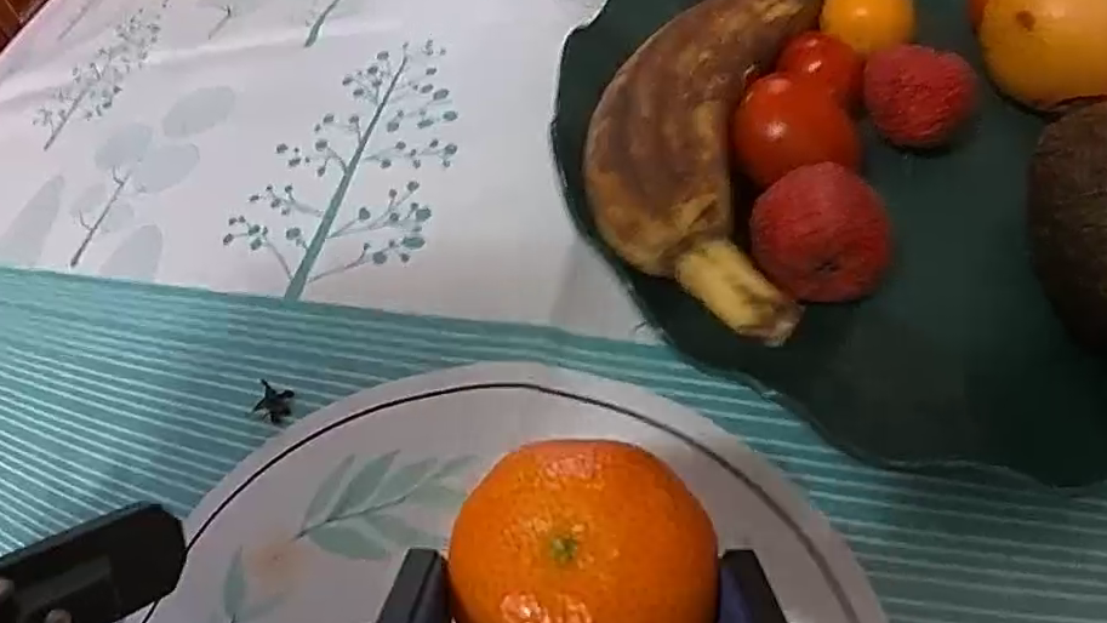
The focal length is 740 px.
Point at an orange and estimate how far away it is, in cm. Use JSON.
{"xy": [580, 549], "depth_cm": 10.3}
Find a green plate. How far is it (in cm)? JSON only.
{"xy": [957, 364], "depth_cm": 16.4}
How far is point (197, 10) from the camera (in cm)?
34.6
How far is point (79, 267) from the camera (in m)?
0.252
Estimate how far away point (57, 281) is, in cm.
25.1
